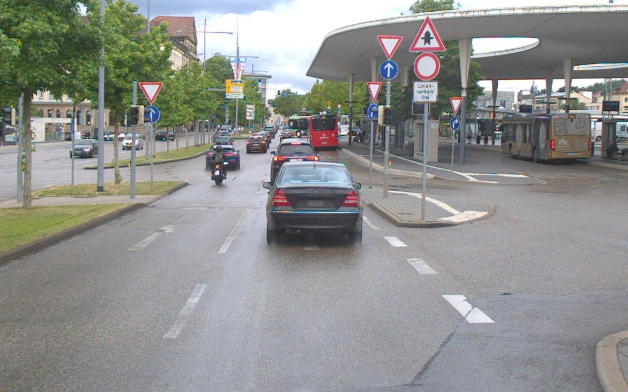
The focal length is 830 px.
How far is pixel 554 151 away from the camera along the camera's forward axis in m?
50.9

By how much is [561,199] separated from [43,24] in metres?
16.3

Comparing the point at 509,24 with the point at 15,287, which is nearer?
the point at 15,287

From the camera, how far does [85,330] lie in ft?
24.4

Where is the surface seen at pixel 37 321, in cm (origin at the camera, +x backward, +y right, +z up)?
(-784, -260, -113)

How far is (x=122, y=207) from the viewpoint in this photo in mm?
21983

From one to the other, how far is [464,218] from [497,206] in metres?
3.96

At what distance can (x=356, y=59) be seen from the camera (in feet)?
217

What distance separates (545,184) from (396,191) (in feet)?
26.7

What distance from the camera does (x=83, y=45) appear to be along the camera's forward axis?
20.1 m

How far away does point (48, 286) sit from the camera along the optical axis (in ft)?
32.3

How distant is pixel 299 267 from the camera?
1128 cm

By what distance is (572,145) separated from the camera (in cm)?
5080

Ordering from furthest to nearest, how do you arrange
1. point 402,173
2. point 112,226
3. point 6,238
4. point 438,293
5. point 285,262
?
point 402,173 → point 112,226 → point 6,238 → point 285,262 → point 438,293

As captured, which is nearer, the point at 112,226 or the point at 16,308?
the point at 16,308

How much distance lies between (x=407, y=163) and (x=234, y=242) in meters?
34.0

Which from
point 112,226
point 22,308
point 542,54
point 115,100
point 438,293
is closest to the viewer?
point 22,308

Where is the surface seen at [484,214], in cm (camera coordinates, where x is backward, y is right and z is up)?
(-2064, 423, -43)

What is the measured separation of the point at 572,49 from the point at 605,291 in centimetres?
4938

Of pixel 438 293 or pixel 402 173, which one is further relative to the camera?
pixel 402 173

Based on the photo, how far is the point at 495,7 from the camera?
42571 mm

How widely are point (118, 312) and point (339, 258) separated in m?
4.80

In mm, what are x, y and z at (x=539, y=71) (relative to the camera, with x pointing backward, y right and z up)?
(-77505, 21163, 11125)
